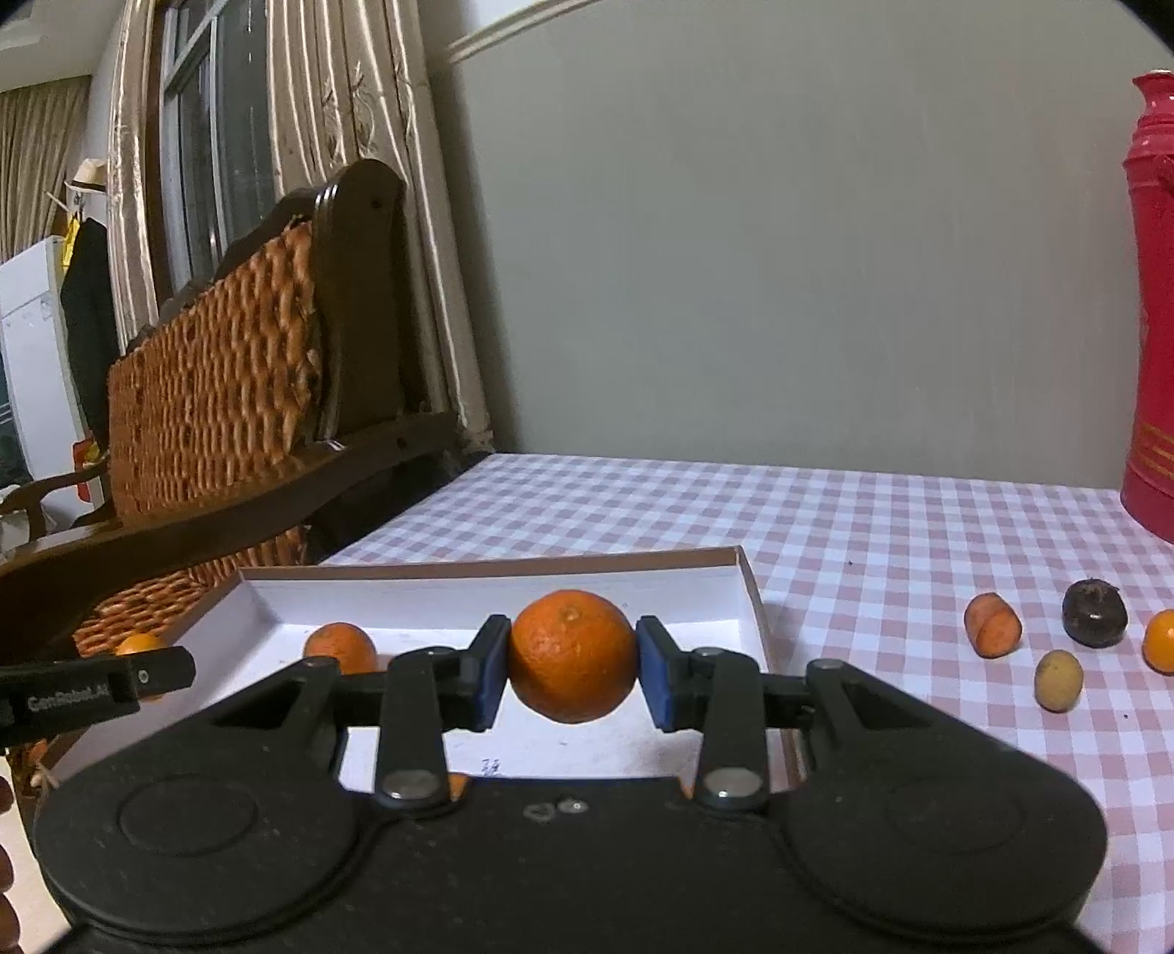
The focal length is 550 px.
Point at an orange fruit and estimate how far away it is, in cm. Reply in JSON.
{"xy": [572, 647], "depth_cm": 12.2}
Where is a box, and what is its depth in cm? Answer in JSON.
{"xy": [250, 627], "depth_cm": 32.6}
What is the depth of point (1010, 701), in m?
0.176
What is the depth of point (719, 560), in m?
0.271
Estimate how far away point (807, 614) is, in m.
0.279
